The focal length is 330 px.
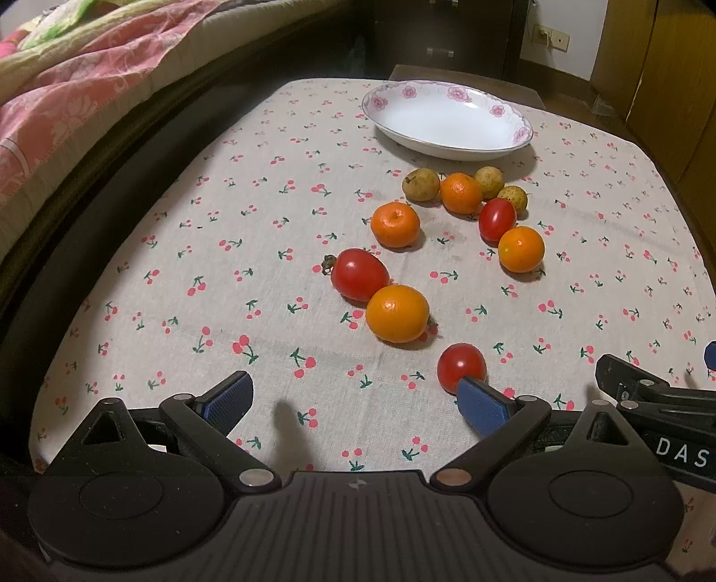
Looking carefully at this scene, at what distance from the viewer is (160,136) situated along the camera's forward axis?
0.273 m

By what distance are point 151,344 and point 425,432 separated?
183mm

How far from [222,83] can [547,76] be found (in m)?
1.473

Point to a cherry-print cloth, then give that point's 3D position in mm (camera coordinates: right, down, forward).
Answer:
(224, 250), at (-101, -39, 240)

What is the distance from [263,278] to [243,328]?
4.0 cm

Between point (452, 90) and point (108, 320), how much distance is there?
1.472 ft

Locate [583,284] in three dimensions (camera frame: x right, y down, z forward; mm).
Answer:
(177, -13, 216)

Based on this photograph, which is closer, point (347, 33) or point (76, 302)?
point (76, 302)

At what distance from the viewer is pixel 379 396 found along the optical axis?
17.9 centimetres

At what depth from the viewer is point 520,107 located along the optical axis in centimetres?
37.8

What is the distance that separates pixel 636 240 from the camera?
24.1 centimetres

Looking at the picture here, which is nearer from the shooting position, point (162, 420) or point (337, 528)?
point (337, 528)

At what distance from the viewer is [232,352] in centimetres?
19.4

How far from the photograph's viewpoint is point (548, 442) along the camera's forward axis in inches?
3.25

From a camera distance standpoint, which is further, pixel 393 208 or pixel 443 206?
pixel 443 206

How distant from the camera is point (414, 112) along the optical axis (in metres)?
0.348

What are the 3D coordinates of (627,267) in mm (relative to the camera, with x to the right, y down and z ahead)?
(241, -31, 224)

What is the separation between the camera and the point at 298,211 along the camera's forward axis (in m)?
0.262

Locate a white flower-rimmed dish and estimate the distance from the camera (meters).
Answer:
(447, 118), 0.344 meters
